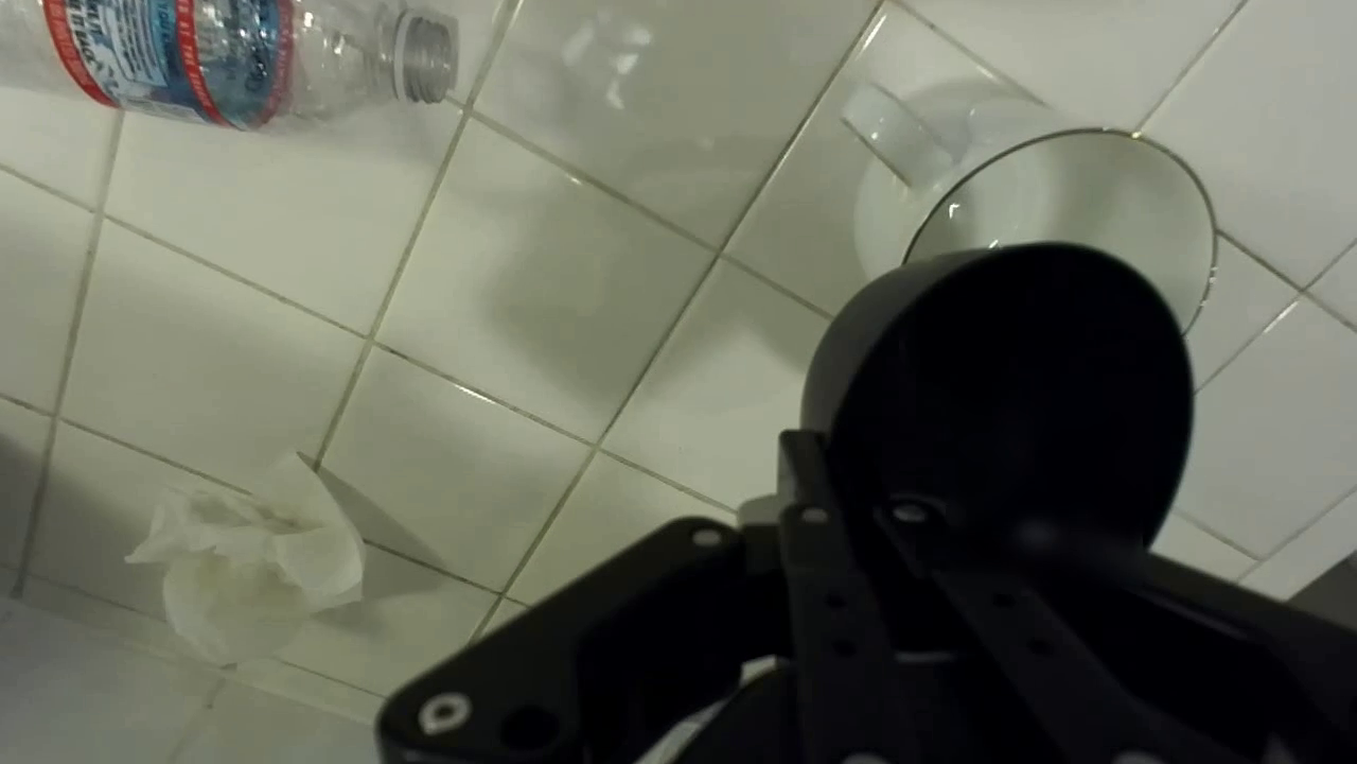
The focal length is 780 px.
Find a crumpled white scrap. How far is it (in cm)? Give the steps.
Location: (249, 573)
Edge pixels: (208, 492), (296, 634)
Span in the image = sqrt((296 - 208)**2 + (634 - 492)**2) = 167 px
Physical span ~ 8.2 cm
Distance from the camera = focal length * physical span / span in the image = 780 * 8.2 / 167 = 38.3 cm
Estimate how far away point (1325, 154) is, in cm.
30.8
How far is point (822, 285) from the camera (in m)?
0.33
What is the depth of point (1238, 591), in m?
0.11
